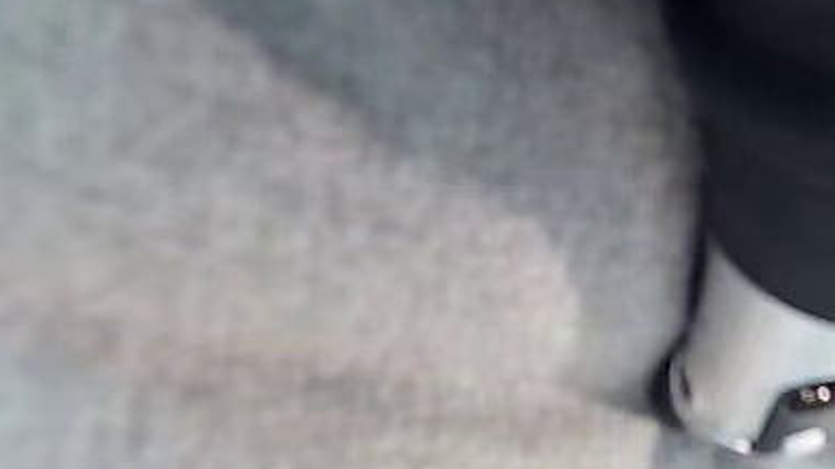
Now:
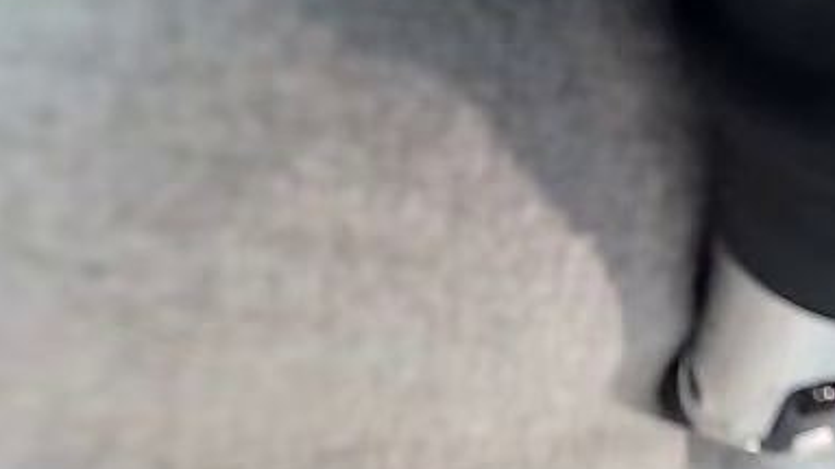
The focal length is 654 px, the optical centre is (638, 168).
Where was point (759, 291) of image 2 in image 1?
moved
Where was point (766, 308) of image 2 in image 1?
moved
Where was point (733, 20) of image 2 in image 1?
on the gripper
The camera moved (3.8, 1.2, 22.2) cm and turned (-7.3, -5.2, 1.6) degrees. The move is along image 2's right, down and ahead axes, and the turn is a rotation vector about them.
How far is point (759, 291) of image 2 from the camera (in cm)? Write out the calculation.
Same point in image 1: it moved, so can't triangulate
Depth ≈ 7.3 cm
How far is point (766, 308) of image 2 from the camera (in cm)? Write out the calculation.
Same point in image 1: it moved, so can't triangulate
Depth ≈ 7.5 cm
